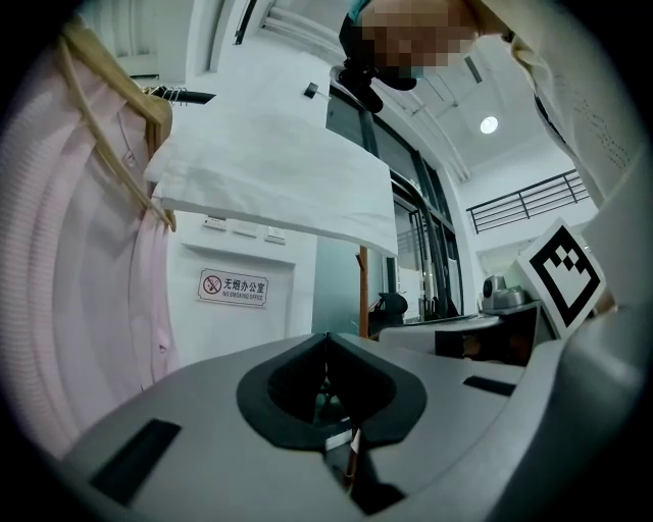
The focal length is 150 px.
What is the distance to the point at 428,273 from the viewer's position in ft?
5.777

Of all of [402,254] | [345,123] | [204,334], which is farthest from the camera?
[345,123]

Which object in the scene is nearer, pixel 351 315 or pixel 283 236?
pixel 283 236

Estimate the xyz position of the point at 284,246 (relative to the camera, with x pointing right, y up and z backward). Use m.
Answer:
(-0.162, 0.048, -0.590)

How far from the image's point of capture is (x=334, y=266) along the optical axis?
1133 millimetres

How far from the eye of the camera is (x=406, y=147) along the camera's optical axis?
2.775 metres

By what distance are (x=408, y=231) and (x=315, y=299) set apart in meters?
1.447

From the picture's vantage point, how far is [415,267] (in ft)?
5.583

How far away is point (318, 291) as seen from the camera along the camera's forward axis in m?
1.030

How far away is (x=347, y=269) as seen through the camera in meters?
1.190

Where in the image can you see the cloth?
[274, 172]

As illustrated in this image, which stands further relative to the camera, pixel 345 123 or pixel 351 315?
pixel 345 123

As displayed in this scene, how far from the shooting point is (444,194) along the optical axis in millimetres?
2862

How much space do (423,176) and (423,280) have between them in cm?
229.2

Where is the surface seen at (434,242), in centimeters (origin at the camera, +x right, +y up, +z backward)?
(35.1, 5.3, -43.9)

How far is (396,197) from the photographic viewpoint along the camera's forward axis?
5.613ft

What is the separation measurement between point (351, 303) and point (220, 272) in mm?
925

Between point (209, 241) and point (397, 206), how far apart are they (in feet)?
6.095
